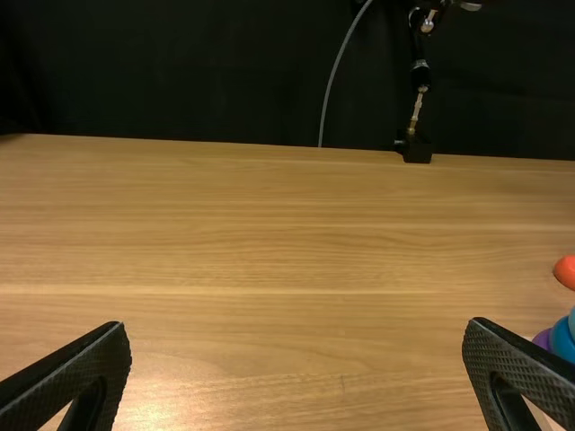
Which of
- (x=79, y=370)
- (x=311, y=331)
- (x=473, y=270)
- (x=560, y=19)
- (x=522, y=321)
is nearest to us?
(x=79, y=370)

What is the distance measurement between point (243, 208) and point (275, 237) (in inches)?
2.65

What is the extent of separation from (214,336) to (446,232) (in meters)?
0.30

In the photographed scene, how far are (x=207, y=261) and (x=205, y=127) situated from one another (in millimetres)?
419

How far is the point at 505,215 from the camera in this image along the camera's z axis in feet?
1.52

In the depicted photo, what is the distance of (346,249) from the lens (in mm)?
374

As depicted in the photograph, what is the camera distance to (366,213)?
440 millimetres

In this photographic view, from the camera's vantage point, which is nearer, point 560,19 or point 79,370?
point 79,370

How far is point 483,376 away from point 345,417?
7.02 inches

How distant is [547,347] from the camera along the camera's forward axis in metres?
0.23

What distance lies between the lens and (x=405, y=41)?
61.9cm

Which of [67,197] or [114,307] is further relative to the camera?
[67,197]

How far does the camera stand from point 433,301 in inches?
12.49

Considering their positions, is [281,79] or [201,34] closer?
[201,34]

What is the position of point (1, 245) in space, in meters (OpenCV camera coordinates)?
(-0.277, 0.031, 0.333)

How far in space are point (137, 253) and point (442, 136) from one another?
64.9 centimetres

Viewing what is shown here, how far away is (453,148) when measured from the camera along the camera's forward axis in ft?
2.47

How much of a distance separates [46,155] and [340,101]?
1.630ft

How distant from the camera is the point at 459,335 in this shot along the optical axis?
286 millimetres

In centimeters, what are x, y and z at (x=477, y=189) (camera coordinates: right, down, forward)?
(28.1, -3.7, 52.5)

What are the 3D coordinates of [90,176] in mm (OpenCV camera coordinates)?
(-264, -49, 461)

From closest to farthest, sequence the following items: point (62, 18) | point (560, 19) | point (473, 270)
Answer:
point (473, 270), point (62, 18), point (560, 19)

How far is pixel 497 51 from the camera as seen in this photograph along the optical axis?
654mm
